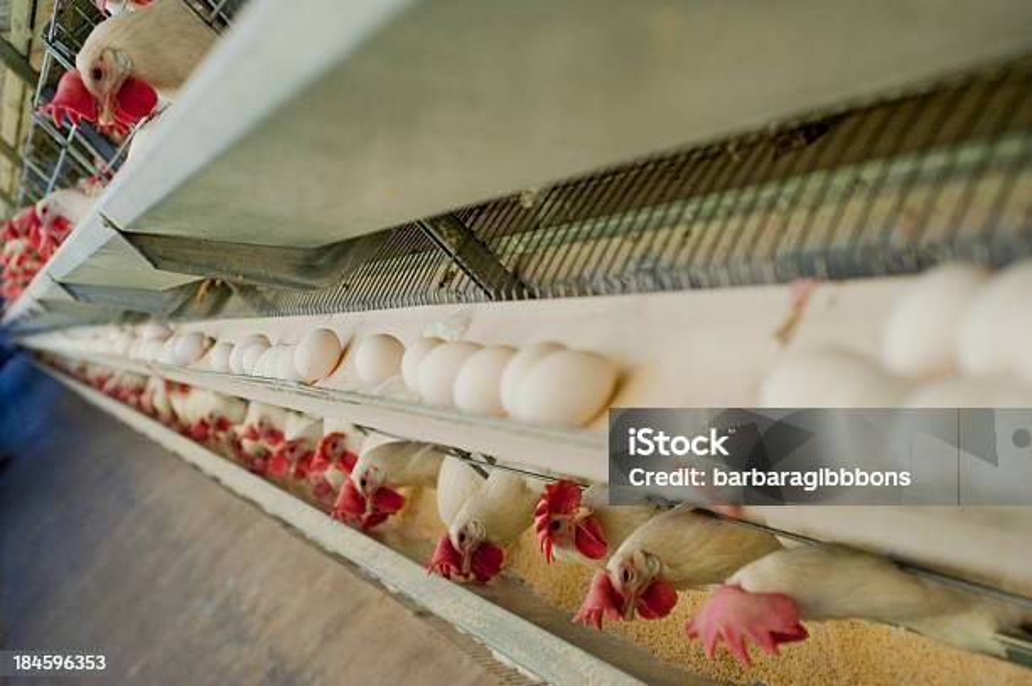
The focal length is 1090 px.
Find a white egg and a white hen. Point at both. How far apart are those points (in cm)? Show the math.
White egg: at (830, 383), depth ≈ 39.3 cm
White hen: at (670, 563), depth ≈ 67.7 cm
Gap in the image plane ≈ 12.4 cm
Depth gap = 67.7 - 39.3 = 28.4 cm
Straight-line distance = sqrt(gap in the image plane^2 + depth gap^2) = sqrt(12.4^2 + 28.4^2) = 31.0 cm
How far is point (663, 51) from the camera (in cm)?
39.9
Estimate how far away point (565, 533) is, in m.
0.73
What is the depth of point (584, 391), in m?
0.47
